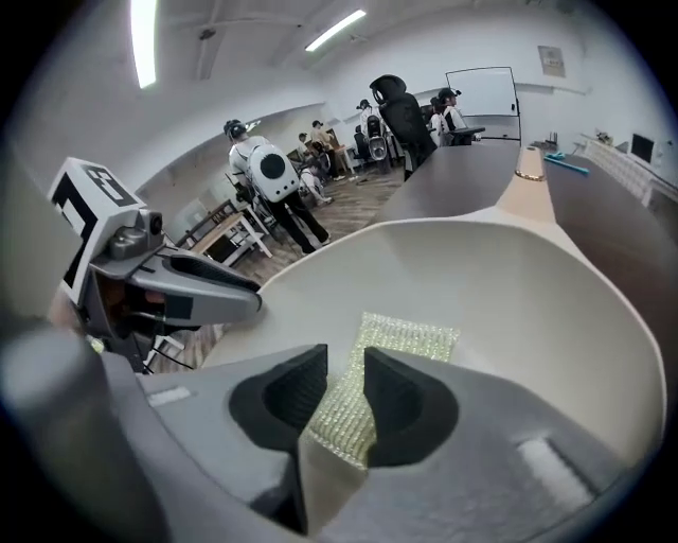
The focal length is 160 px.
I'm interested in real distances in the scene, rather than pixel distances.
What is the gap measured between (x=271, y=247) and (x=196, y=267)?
101.57 inches

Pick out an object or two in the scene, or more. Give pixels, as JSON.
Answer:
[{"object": "cream round pan", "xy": [510, 277]}]

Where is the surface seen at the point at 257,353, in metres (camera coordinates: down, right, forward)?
(0.084, -0.082, 0.134)

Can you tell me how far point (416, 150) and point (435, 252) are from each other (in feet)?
4.095

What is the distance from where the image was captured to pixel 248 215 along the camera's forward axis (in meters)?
2.897

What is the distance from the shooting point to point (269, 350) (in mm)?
142

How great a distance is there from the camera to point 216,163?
303.1cm

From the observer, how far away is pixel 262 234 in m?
2.906

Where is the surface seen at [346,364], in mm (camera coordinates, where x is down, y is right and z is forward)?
(104, 5, 155)

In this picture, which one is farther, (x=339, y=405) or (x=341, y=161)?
(x=341, y=161)

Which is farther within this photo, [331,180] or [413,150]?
[331,180]

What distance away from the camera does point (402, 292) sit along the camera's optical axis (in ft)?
0.511

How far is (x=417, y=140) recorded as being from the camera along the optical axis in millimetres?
870

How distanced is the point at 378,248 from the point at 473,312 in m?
0.106

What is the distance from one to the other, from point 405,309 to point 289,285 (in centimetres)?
12.0

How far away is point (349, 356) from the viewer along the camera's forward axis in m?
0.159

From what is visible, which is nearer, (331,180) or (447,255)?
(447,255)

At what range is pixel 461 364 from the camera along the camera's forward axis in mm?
110
